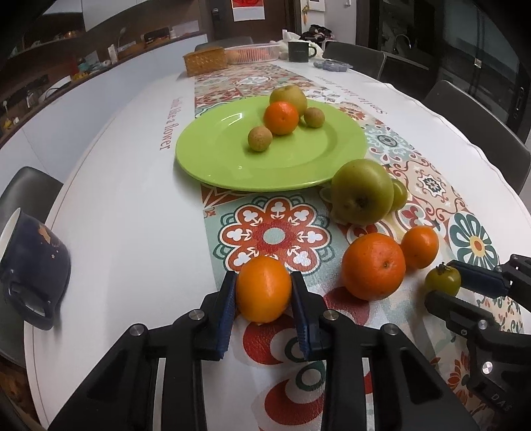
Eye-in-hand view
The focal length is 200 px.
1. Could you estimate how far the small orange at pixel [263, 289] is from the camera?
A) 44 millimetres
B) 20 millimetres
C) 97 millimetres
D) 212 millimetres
C)
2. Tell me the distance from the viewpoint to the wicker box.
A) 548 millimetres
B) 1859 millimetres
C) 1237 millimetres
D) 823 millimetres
A)
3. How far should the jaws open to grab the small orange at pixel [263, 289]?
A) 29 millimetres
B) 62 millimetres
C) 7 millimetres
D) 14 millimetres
A)
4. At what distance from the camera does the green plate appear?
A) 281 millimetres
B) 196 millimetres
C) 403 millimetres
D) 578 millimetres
B)
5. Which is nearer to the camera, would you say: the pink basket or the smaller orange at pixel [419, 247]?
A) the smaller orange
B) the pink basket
A)
